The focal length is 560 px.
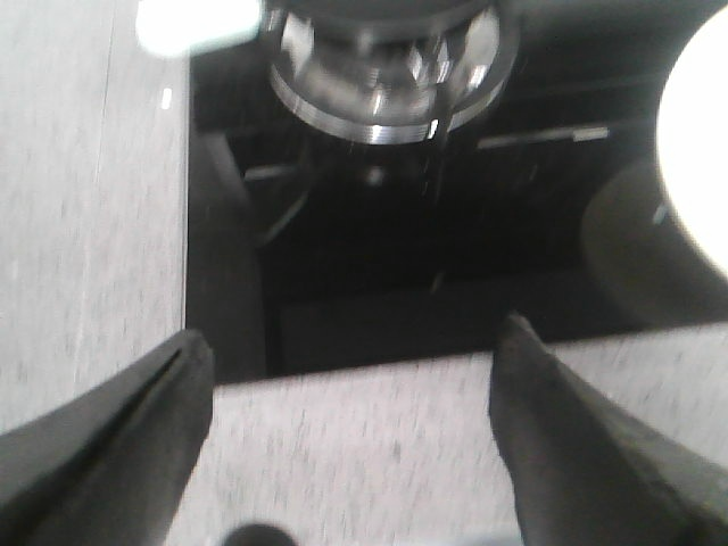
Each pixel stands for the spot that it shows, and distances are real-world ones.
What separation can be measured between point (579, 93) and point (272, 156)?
21.0 cm

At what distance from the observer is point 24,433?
0.071 m

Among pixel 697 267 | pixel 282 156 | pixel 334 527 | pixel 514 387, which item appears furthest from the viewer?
pixel 282 156

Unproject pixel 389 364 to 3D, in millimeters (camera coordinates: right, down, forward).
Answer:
(13, 64, 304)

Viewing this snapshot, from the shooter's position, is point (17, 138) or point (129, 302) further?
point (17, 138)

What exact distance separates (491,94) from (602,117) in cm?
7.3

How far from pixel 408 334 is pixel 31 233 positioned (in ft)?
0.798

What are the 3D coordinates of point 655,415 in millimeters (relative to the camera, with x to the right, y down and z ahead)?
(148, 85, 286)

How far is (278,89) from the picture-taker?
389mm

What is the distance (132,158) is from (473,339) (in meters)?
0.251

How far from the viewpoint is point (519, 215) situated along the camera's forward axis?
0.338 metres

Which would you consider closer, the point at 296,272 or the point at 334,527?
the point at 334,527

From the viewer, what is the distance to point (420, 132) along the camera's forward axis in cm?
36.5

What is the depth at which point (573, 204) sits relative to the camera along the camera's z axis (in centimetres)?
34.0

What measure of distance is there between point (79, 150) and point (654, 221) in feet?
1.215

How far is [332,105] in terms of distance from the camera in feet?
1.217

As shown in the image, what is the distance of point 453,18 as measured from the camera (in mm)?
309

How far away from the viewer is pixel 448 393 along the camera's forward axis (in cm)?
29.6

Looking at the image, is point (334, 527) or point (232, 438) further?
point (232, 438)

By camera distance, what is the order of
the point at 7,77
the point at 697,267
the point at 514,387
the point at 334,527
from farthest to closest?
the point at 7,77 → the point at 697,267 → the point at 334,527 → the point at 514,387

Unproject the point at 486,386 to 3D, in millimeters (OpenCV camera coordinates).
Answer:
(64, 73, 297)

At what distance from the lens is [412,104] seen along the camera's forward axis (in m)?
0.368

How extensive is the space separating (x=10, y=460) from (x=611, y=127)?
1.227 ft
